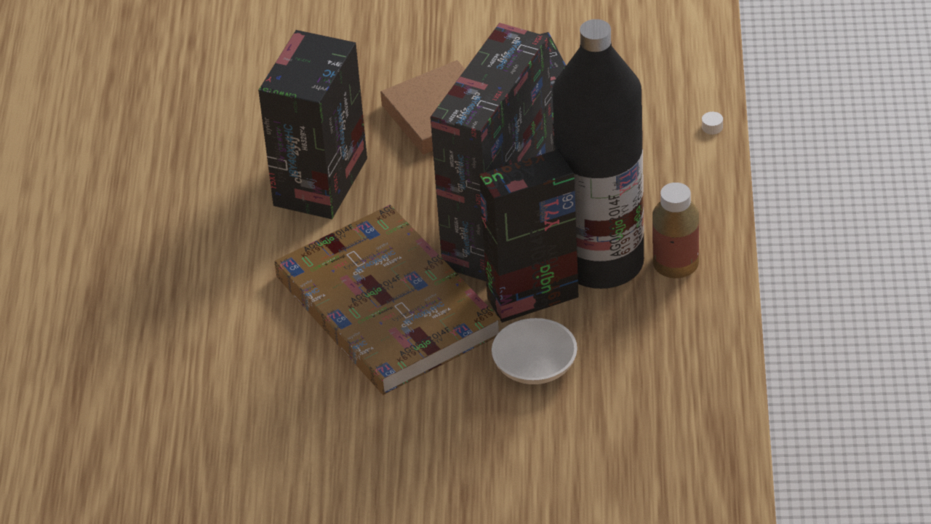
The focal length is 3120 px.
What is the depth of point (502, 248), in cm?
309.9
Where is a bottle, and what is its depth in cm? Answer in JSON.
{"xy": [676, 232], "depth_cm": 315.9}
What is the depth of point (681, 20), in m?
3.494
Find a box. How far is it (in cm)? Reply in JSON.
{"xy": [488, 134], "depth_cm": 308.5}
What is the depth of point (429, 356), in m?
3.118
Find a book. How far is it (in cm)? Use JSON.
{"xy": [387, 298], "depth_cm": 317.2}
